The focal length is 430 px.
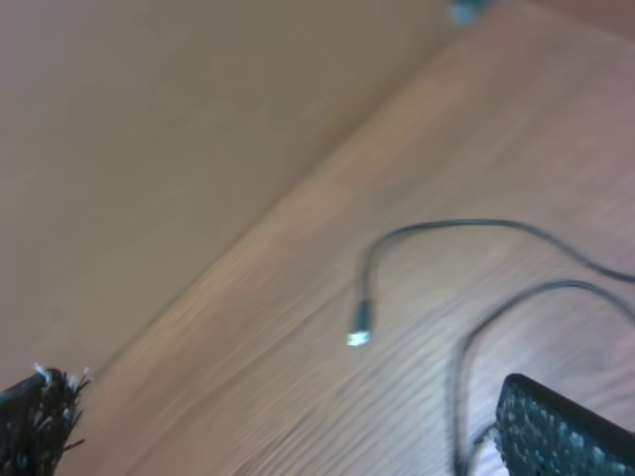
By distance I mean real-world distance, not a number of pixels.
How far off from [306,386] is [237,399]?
0.097 metres

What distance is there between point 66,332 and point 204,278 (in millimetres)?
198

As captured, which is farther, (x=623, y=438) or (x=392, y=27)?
(x=392, y=27)

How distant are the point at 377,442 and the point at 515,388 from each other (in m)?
0.369

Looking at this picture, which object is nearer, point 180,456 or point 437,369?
point 437,369

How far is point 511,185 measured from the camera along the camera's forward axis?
0.452 meters

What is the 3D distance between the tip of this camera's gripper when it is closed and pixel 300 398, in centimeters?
40.6

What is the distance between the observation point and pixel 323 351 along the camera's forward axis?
484mm

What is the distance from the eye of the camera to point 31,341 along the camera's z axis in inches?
21.42

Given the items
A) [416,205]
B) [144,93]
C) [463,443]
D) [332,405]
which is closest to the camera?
[463,443]

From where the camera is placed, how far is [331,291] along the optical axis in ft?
1.666

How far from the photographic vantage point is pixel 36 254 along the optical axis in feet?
1.535

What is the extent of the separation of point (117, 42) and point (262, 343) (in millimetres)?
360

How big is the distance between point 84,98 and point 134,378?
16.01 inches

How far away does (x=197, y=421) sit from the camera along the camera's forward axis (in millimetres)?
530

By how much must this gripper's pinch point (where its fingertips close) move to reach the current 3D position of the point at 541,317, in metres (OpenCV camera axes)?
(0.205, 0.037, 0.299)

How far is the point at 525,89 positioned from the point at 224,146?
13.59 inches

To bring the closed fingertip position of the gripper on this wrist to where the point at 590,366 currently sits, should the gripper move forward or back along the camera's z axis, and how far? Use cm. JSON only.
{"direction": "forward", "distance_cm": 26.9}

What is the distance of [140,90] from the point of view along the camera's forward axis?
412 millimetres

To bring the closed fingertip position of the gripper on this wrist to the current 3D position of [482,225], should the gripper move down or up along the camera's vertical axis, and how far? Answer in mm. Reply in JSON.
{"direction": "up", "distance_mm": 47}

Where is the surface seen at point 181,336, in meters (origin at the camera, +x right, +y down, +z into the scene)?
(-0.192, 0.139, 0.597)

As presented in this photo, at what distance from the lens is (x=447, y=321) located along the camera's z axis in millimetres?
431

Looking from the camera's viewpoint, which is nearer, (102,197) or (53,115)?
(53,115)

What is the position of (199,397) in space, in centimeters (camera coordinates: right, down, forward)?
(-15.3, 20.5, 54.3)

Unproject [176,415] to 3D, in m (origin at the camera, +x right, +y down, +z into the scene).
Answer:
(-0.185, 0.233, 0.550)

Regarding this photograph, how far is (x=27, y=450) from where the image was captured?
73 mm

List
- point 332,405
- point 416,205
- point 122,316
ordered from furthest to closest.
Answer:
point 122,316 > point 416,205 > point 332,405
